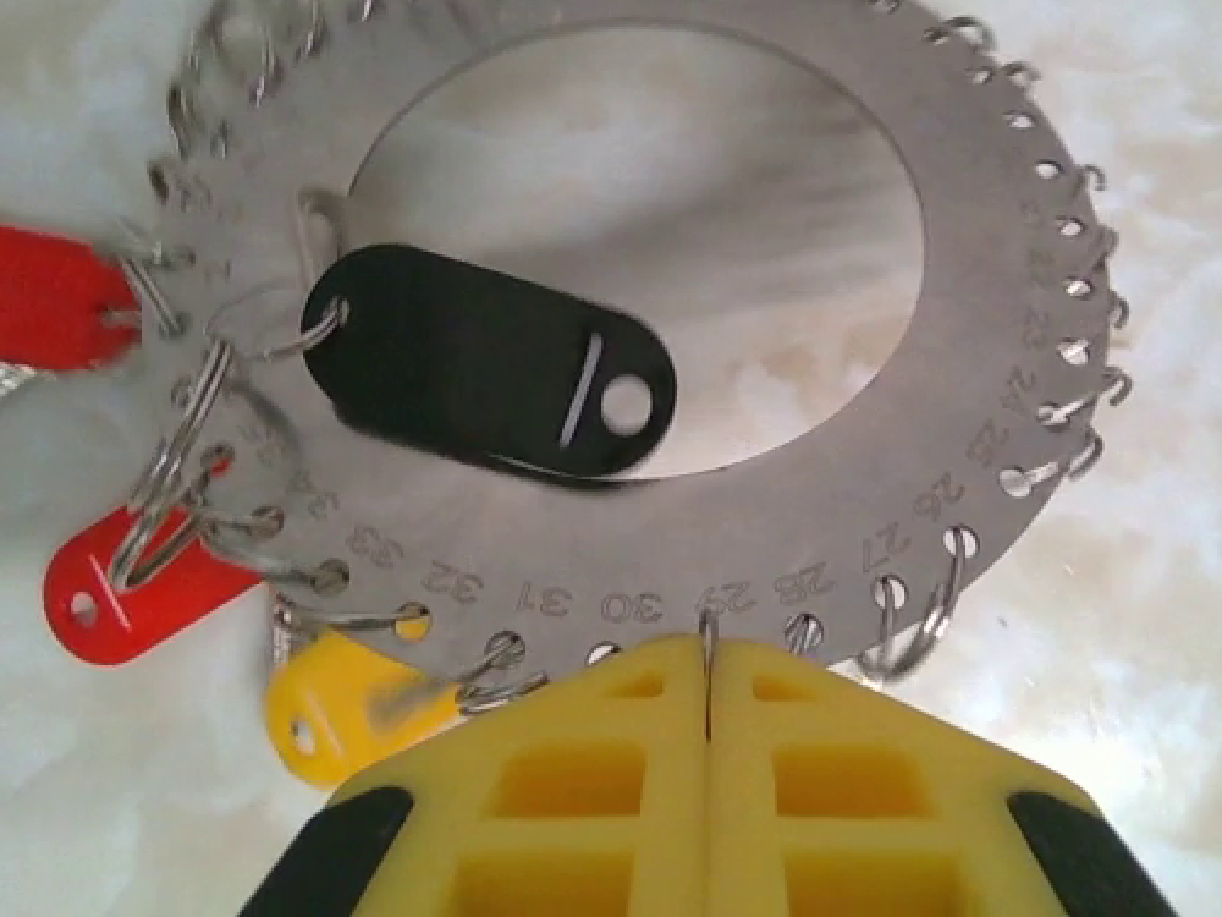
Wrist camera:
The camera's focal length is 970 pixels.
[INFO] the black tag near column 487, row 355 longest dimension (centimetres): 5.7
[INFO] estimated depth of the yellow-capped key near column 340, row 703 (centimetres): 15.3
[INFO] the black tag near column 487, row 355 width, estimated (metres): 0.030
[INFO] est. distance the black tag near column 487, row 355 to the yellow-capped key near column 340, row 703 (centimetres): 6.2
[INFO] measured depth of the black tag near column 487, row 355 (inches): 5.7
